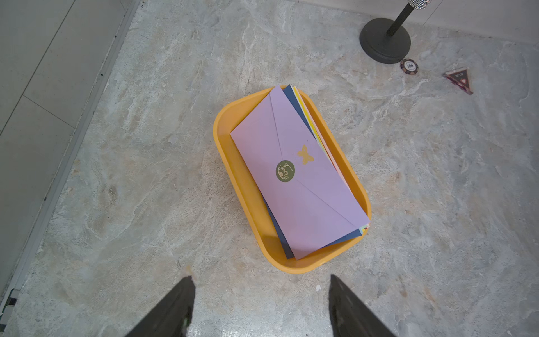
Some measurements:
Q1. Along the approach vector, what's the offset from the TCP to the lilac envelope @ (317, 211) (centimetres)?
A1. Approx. 14.2 cm

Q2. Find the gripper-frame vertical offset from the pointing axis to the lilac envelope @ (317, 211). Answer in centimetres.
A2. 6.5 cm down

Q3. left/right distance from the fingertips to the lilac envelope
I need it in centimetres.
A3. 7.3 cm right

